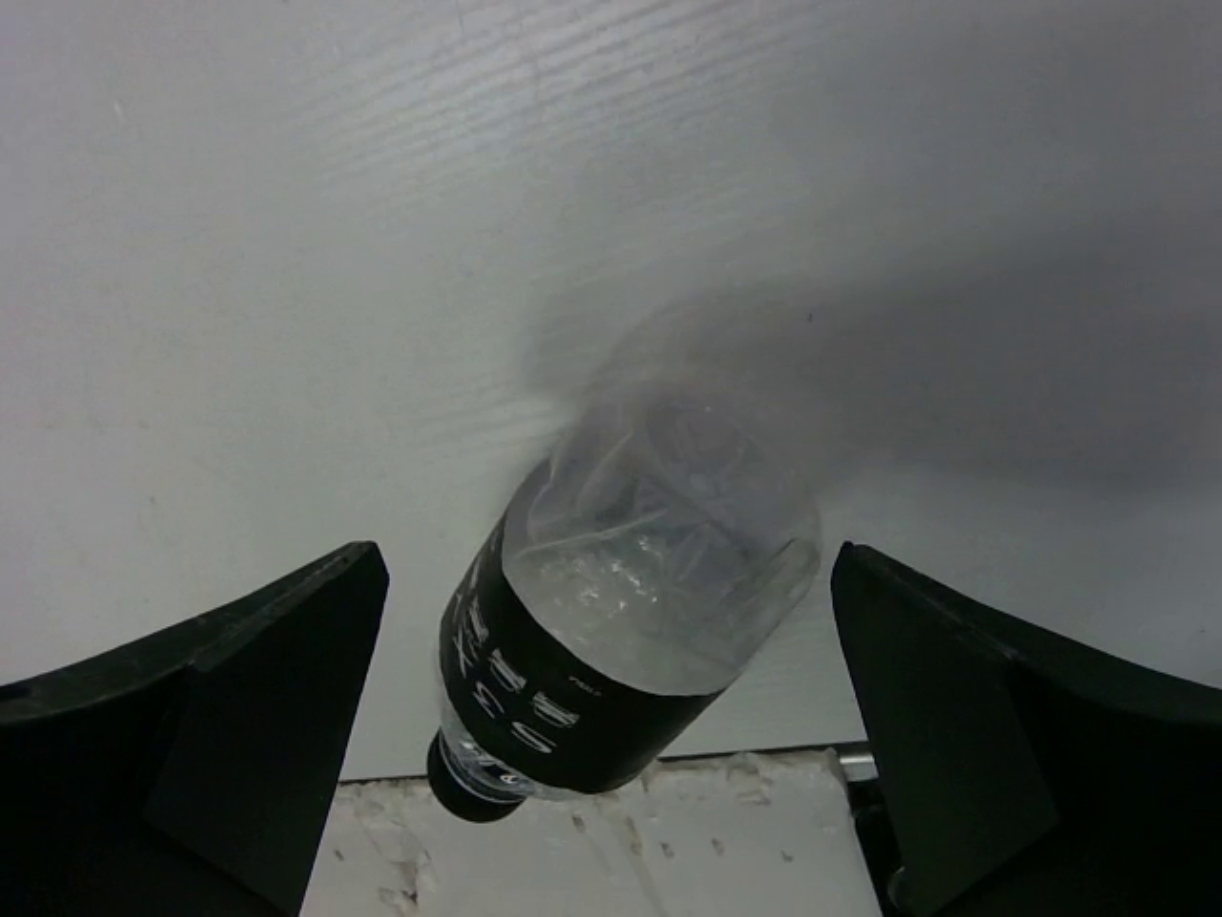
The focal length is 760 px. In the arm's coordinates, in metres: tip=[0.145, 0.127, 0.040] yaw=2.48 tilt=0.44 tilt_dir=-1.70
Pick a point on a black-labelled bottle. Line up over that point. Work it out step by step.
Black-labelled bottle: at (632, 612)
Where the gripper would land: (604, 560)
Error right in the picture: about 0.007 m
Error up in the picture: about -0.007 m
Picture right, in the arm's axes = (cos(yaw), sin(yaw)) = (cos(2.48), sin(2.48)) = (-0.789, 0.614)
Picture up, in the arm's axes = (-sin(yaw), cos(yaw)) = (-0.614, -0.789)
Move = error right * picture right + error up * picture up = 0.007 * (-0.789, 0.614) + (-0.007) * (-0.614, -0.789) = (-0.001, 0.010) m
Target = tip + move = (0.145, 0.127) + (-0.001, 0.010) = (0.144, 0.137) m
Length of the move = sqrt((-0.001)^2 + 0.010^2) = 0.010 m
Lined up already (within 0.02 m)? 0.010 < 0.02, so yes
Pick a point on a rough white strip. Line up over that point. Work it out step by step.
Rough white strip: at (632, 851)
Where the gripper would land: (604, 560)
Error right in the picture: about -0.003 m
Error up in the picture: about -0.146 m
Picture right, in the arm's axes = (cos(yaw), sin(yaw)) = (cos(2.48), sin(2.48)) = (-0.789, 0.614)
Picture up, in the arm's axes = (-sin(yaw), cos(yaw)) = (-0.614, -0.789)
Move = error right * picture right + error up * picture up = -0.003 * (-0.789, 0.614) + (-0.146) * (-0.614, -0.789) = (0.092, 0.113) m
Target = tip + move = (0.145, 0.127) + (0.092, 0.113) = (0.237, 0.240) m
Length of the move = sqrt(0.092^2 + 0.113^2) = 0.146 m
Lined up already (within 0.02 m)? 0.146 >= 0.02, so no
